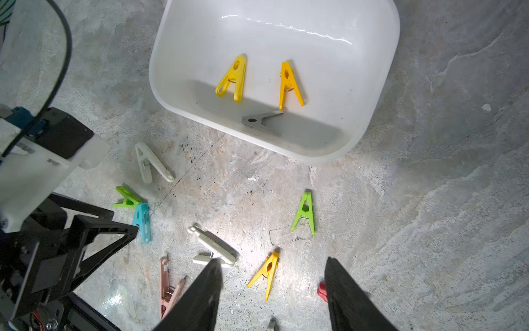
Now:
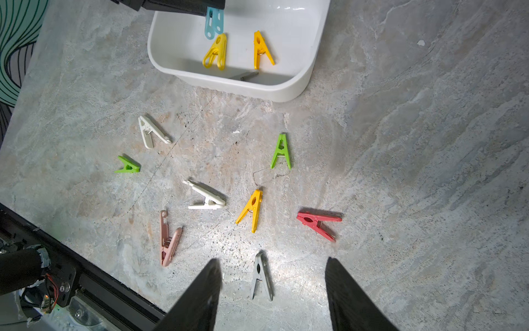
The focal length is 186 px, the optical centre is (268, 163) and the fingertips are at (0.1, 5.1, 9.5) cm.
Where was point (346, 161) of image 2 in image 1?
[380, 235]
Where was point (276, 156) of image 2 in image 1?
[299, 217]
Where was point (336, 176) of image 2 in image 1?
[366, 250]
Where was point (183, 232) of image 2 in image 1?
[185, 284]
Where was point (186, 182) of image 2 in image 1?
[191, 230]
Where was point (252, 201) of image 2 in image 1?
[268, 266]
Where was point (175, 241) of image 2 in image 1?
[177, 295]
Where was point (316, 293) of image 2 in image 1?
out of view
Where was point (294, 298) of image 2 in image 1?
out of view
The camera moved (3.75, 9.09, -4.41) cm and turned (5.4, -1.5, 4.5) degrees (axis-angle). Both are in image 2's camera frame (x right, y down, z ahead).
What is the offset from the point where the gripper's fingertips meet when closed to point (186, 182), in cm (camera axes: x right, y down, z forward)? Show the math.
In image 1: (191, 230)
Lens distortion: small
Corrected for the turn = (191, 230) rotated by (-5.4, 1.5, -4.5) degrees = (200, 256)
Disparity in y = 256 - 182 = 74 px
Pixels from centre = 256 - 163 = 93 px
Depth = (focal length * move down - pixels from centre * move ahead) / disparity = (186 * 9.09 - 93 * (-4.41)) / 74 = (1690.74 - (-410.13)) / 74 = 2100.87 / 74 = 28.4 cm
Right of the camera ≈ -12.6 cm
Down from the camera ≈ 2.7 cm
Offset = (right, down, depth) - fingertips = (-12.6, 2.7, 28.4) - (0.1, 5.1, 9.5) = (-12.7, -2.4, 18.9) cm
Between the fingers? no
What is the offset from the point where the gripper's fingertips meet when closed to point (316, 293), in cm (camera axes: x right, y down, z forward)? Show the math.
In image 1: out of view, so can't triangulate
Estimated depth ≈ 24.3 cm
Right of the camera ≈ 6.2 cm
Down from the camera ≈ 15.8 cm
Offset = (right, down, depth) - fingertips = (6.2, 15.8, 24.3) - (0.1, 5.1, 9.5) = (6.1, 10.7, 14.8) cm
Between the fingers? no
